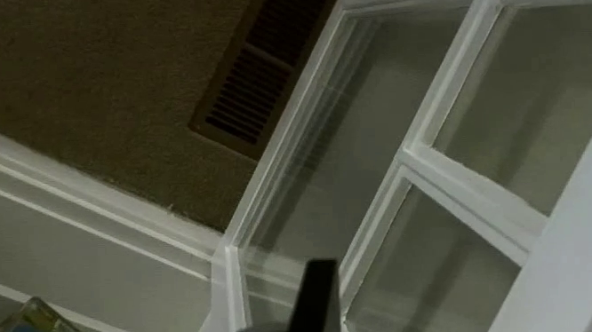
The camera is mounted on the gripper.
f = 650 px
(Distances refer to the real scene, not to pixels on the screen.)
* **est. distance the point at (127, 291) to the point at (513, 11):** 34 inches.
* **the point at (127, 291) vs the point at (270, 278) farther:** The point at (127, 291).
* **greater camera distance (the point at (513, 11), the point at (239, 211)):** The point at (239, 211).
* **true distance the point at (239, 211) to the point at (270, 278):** 10 inches.
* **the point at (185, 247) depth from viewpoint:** 44 inches.
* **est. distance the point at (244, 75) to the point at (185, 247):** 12 inches.
